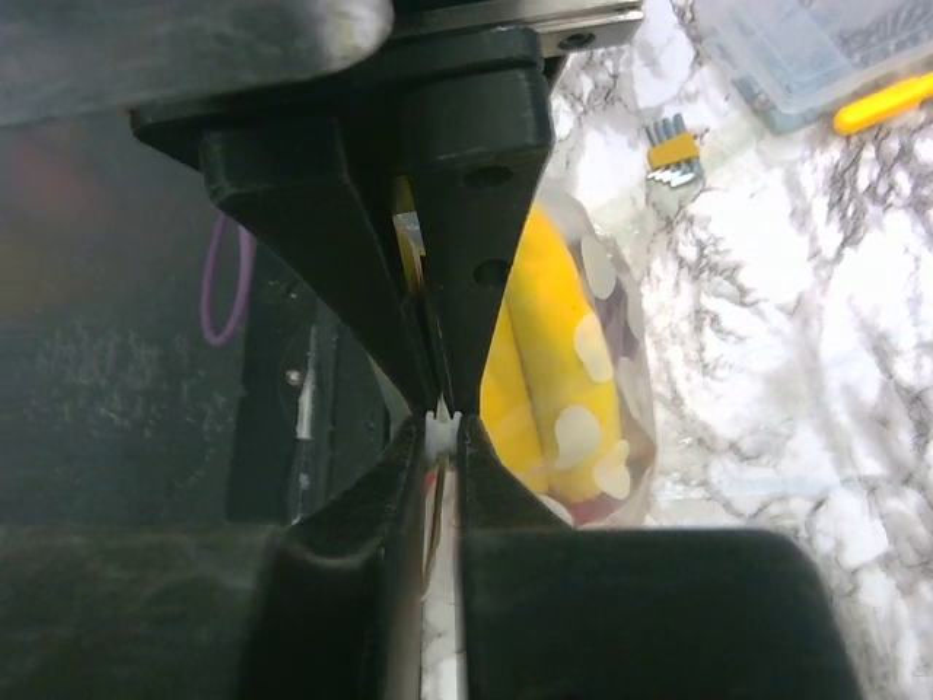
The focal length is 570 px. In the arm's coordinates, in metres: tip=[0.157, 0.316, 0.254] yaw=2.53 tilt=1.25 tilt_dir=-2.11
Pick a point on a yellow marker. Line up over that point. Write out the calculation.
Yellow marker: at (906, 95)
Going straight down, the gripper lands at: (448, 430)
Error right in the image ≈ 0.265 m
Error up in the image ≈ 0.268 m
Image right, in the arm's axes = (cos(yaw), sin(yaw)) = (cos(2.53), sin(2.53)) = (-0.819, 0.574)
Image up, in the arm's axes = (-sin(yaw), cos(yaw)) = (-0.574, -0.819)
Move = error right * image right + error up * image up = 0.265 * (-0.819, 0.574) + 0.268 * (-0.574, -0.819) = (-0.371, -0.067) m
Goal = tip + move = (0.157, 0.316) + (-0.371, -0.067) = (-0.214, 0.249) m
Distance to move = sqrt((-0.371)^2 + (-0.067)^2) = 0.377 m
Lined up before moving (within 0.02 m)? 0.377 >= 0.02, so no
